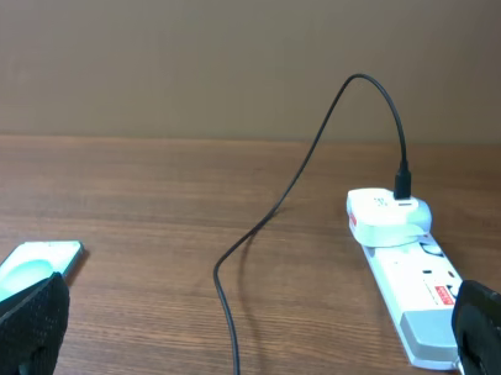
Which direction and how far sideways to align the fingertips with the phone? Tell me briefly.
=> Roughly 21.6 centimetres left for the phone.
What forward advance puts the fingertips level with the phone? Tell me briefly.
=> 22.8 centimetres along the approach axis.
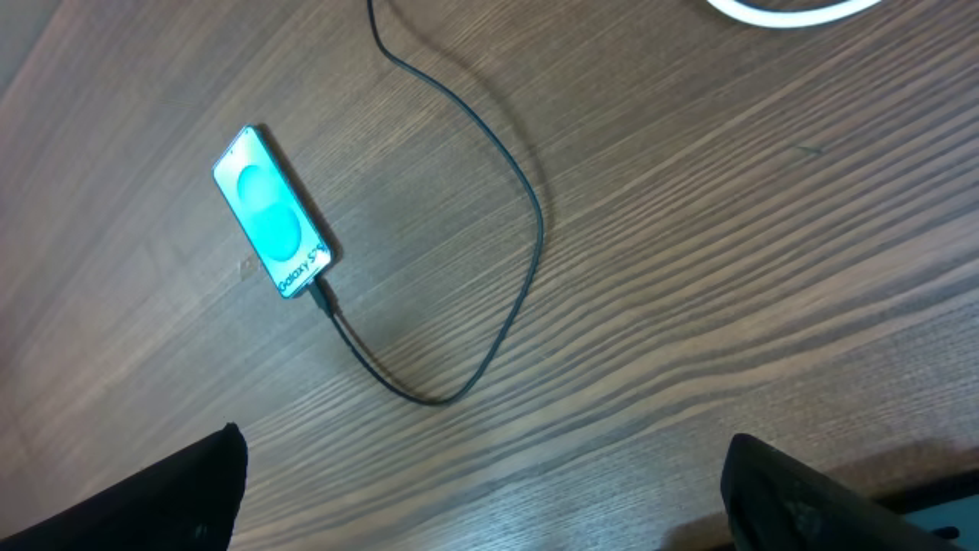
Which direction and how far sideways to align the fingertips with the phone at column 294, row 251? Tell me briefly.
=> Roughly 16.5 centimetres left for the phone.
What forward advance puts the fingertips level with the phone? Tell me briefly.
=> 31.9 centimetres along the approach axis.
